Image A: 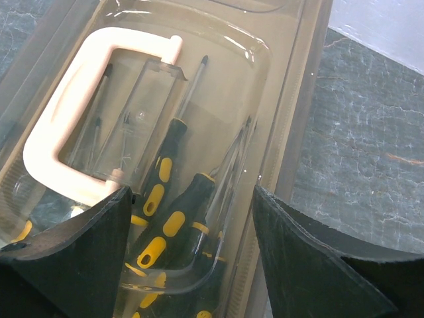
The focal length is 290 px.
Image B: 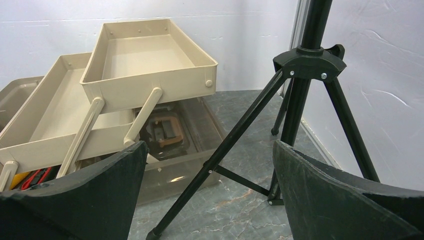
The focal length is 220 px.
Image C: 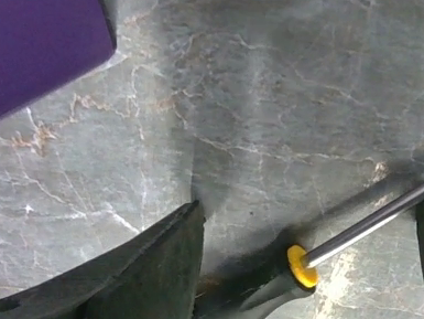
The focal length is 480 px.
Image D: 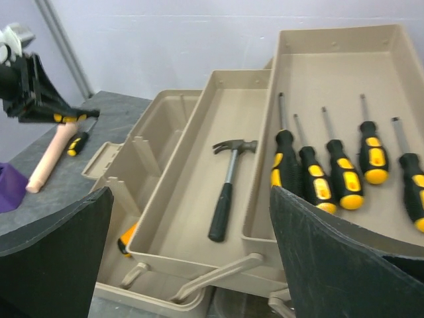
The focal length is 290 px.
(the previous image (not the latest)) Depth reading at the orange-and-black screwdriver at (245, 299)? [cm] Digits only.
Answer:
15.2
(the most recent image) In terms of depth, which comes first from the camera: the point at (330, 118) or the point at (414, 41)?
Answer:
point at (330, 118)
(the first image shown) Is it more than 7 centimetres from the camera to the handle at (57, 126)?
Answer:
Yes
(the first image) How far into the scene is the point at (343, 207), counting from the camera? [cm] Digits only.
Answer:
38.7
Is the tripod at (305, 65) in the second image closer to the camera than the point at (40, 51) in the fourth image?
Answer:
Yes
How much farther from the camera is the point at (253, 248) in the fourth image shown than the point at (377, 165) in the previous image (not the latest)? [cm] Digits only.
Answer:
8.1
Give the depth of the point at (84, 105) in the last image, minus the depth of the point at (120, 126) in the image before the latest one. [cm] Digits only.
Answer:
70.9
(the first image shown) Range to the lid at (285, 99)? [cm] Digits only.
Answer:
19.2
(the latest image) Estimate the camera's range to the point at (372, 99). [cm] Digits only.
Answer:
36.9
